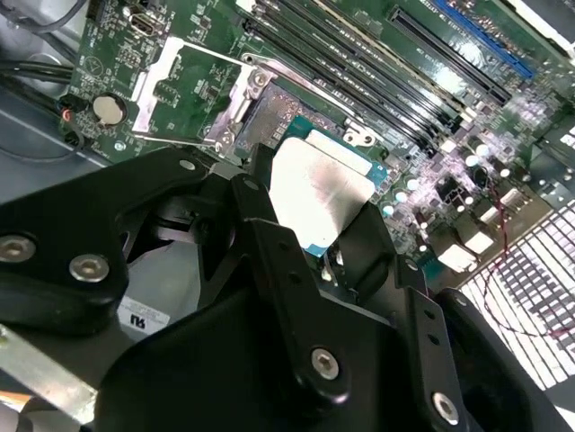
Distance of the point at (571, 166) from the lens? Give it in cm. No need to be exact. 21 cm
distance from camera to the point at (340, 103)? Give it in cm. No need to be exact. 23 cm
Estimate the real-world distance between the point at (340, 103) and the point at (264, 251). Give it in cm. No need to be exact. 17 cm
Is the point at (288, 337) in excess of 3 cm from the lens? Yes
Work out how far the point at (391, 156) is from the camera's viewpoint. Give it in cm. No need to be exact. 25 cm
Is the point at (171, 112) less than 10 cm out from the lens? No
